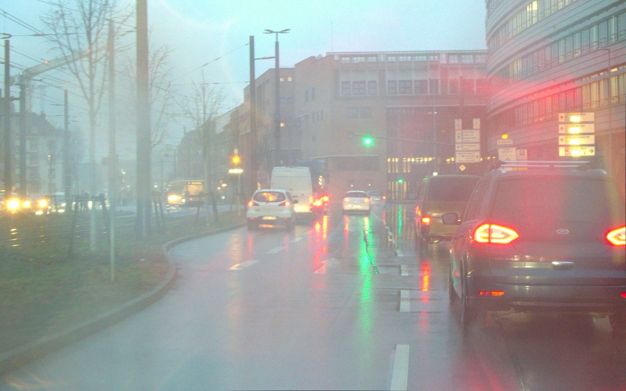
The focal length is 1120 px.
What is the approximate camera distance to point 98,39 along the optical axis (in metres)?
21.5

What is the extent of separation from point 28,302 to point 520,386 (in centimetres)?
628

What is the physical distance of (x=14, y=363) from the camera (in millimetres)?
8778

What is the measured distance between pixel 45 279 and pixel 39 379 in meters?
8.92

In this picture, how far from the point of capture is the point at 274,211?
4160 cm

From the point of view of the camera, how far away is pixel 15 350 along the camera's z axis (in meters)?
9.28

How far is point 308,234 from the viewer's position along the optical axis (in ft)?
161

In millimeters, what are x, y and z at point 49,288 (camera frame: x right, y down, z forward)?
(-3557, 1306, 15198)

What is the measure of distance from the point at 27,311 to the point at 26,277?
575cm

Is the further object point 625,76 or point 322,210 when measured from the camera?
point 625,76

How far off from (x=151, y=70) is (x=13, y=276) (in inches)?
496

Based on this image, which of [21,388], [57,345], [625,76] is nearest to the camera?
[21,388]

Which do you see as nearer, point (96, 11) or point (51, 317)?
point (51, 317)

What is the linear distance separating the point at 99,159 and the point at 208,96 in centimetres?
2339

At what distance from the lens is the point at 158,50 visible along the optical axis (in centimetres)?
3320

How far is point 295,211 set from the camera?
41.6 m

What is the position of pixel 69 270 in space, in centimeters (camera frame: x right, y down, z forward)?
(-410, 134, 1898)

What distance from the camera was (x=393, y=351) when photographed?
1078 cm

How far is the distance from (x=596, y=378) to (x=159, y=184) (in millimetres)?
23874

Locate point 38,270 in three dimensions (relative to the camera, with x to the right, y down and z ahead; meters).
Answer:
(-4.70, 1.35, 19.26)

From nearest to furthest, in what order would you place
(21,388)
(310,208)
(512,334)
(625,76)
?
(21,388) < (512,334) < (310,208) < (625,76)

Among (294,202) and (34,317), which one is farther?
(294,202)

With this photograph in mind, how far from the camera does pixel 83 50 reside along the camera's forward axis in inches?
834
